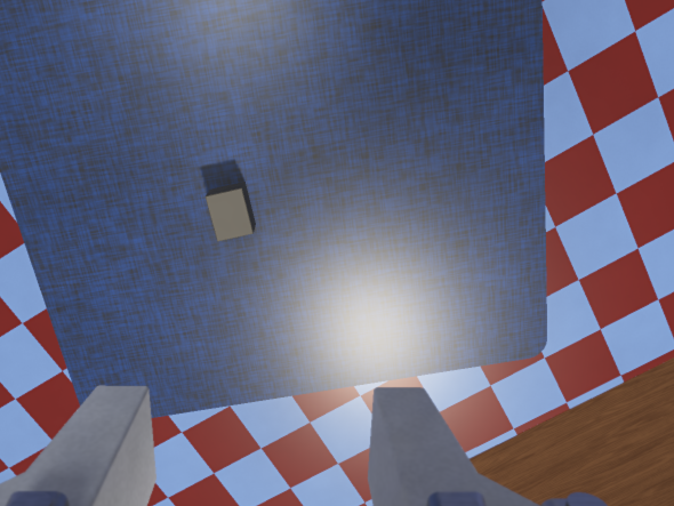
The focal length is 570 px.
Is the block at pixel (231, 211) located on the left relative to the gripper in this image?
yes
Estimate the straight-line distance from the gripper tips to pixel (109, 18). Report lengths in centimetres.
29.4 cm
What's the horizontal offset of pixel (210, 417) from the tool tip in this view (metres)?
left by 0.052 m
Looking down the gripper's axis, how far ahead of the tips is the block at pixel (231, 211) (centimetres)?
23.1 cm
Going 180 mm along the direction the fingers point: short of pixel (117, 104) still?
yes
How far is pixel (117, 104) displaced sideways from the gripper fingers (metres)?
left by 0.094 m
